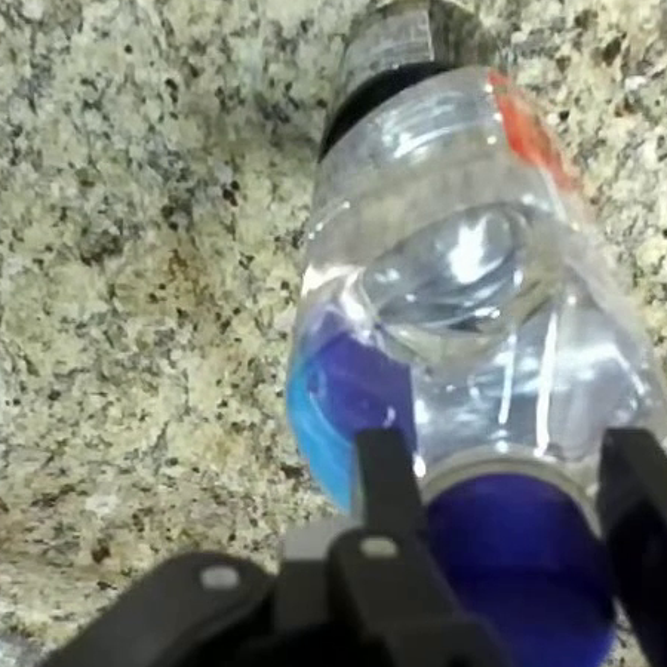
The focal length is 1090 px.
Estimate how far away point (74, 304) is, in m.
0.471
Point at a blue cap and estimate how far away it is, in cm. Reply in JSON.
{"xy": [525, 577], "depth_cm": 15.1}
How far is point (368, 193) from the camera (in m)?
0.229
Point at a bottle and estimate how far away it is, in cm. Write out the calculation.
Position in the image: (472, 252)
Edges: (295, 436), (621, 280)
Span in the image = √((621 − 295)² + (436 − 280)²) = 361 px
Actual span ≈ 6.6 cm
Distance = focal length × actual span / span in the image = 1090 × 6.6 / 361 = 19.9 cm
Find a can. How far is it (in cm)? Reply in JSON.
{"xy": [405, 36], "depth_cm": 34.0}
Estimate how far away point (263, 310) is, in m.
0.468
